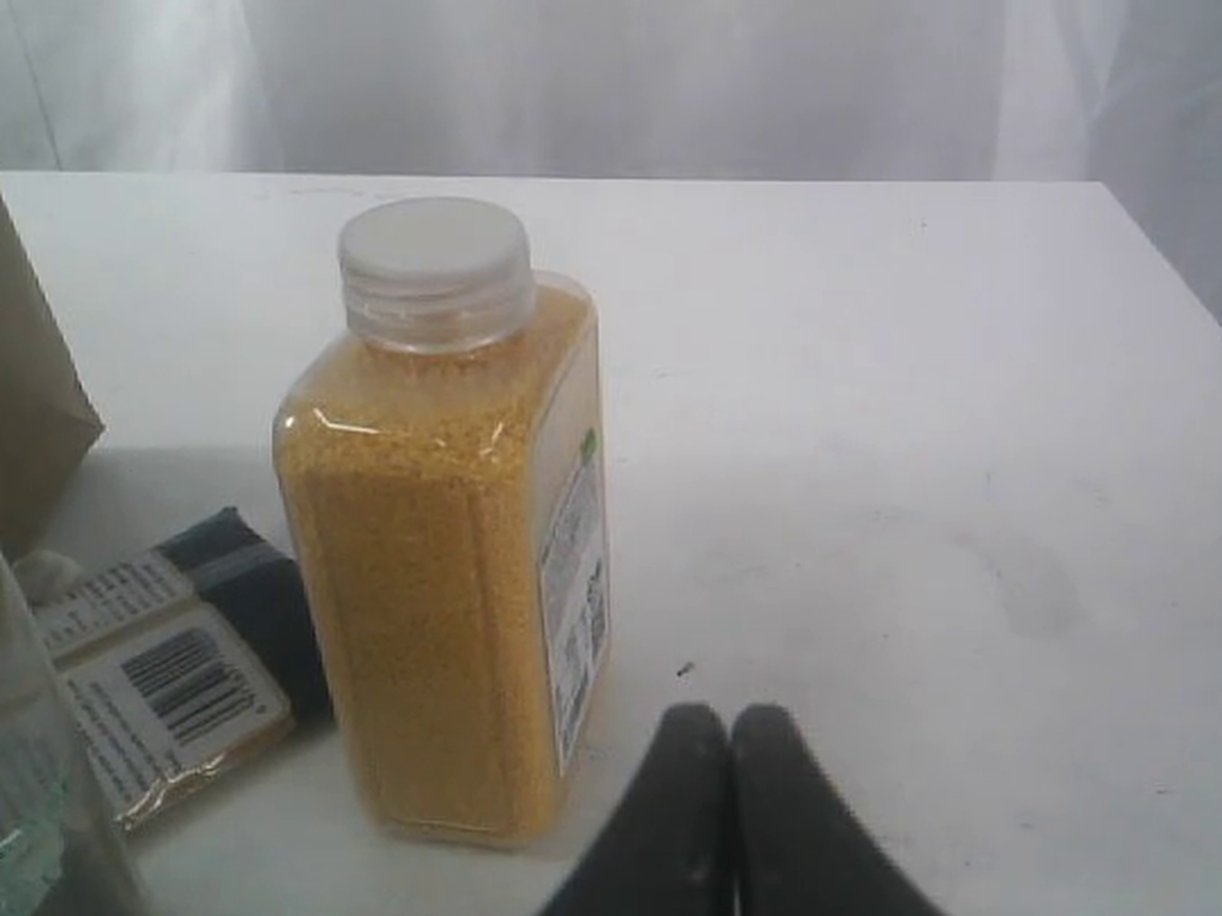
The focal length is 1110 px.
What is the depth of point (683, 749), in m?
0.105
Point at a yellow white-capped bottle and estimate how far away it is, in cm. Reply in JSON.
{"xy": [440, 570], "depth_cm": 24.5}
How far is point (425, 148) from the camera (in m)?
0.764
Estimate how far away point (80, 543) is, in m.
0.402
